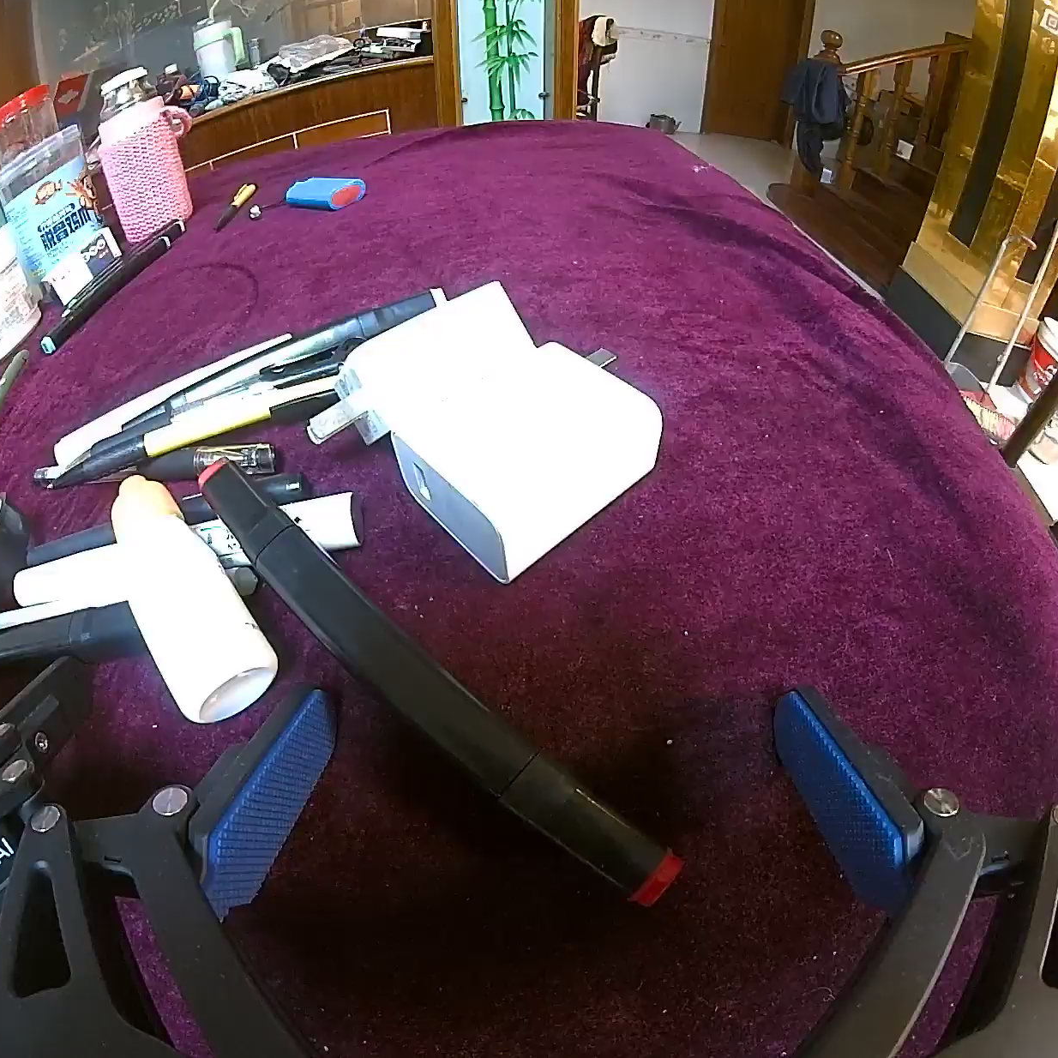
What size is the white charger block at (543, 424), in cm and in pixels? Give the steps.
Actual span: about 6.1 cm
Endpoints: (429, 514), (609, 372)
Span in pixels = sqrt((609 - 429)^2 + (514 - 372)^2) = 229 px
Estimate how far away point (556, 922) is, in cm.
8.4
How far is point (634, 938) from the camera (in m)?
0.082
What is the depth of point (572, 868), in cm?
9.2
